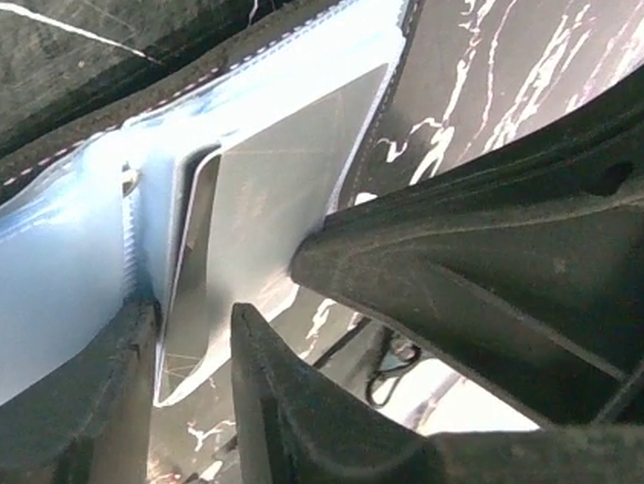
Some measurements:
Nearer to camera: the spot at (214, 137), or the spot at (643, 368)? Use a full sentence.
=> Out of the spot at (214, 137) and the spot at (643, 368), closest to the camera is the spot at (214, 137).
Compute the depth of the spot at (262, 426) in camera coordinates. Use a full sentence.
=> The scene depth at the spot at (262, 426) is 3.2 in.
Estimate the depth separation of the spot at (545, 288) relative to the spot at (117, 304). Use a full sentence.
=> Relative to the spot at (117, 304), the spot at (545, 288) is further back by 1.1 in.
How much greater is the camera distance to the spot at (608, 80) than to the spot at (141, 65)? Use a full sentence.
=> Along the optical axis, the spot at (608, 80) lies beyond the spot at (141, 65) by 12.8 in.
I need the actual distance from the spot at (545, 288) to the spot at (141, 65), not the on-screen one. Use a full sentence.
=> The estimated distance from the spot at (141, 65) to the spot at (545, 288) is 4.1 in.
